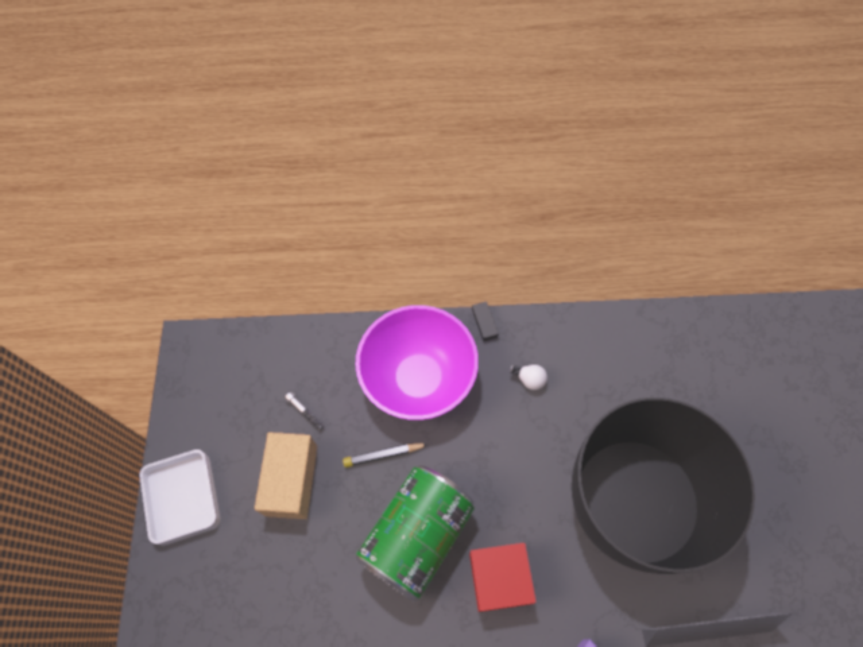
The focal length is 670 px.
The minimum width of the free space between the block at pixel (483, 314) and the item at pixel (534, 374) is 4.2 cm.
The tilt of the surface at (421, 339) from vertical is 46°.
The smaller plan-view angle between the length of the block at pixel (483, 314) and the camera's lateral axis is 74°.
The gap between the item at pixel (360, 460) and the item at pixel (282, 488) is 3.1 cm.
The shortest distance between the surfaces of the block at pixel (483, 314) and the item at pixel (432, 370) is 3.3 cm.
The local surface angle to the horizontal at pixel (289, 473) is 0°.
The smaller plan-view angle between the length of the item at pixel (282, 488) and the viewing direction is 7°.
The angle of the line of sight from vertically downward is 25°.
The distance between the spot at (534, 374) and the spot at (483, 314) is 9.8 cm.
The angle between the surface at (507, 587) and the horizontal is 0°.
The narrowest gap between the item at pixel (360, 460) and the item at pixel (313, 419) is 4.3 cm.
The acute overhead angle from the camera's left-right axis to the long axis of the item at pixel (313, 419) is 43°.
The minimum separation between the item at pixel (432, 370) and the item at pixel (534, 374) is 4.6 cm.
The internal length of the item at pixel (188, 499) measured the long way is 8.0 cm.
